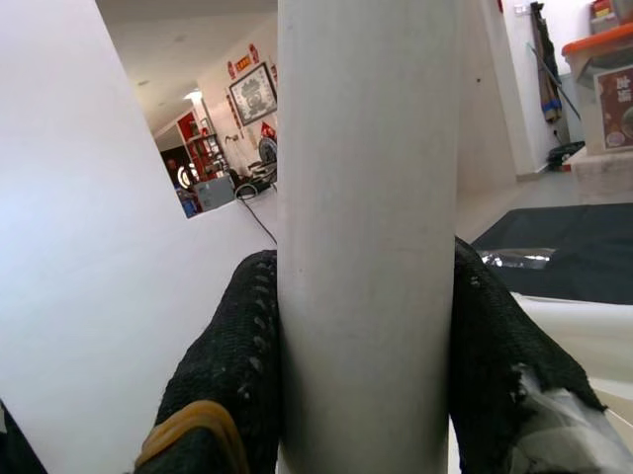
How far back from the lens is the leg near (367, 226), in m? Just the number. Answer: 0.061
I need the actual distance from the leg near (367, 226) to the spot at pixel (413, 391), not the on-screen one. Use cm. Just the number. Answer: 2.9
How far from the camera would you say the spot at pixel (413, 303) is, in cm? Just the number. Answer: 6.4
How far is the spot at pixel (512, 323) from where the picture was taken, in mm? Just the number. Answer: 61
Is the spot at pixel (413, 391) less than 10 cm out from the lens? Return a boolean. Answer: true
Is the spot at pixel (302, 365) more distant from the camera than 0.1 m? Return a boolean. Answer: false
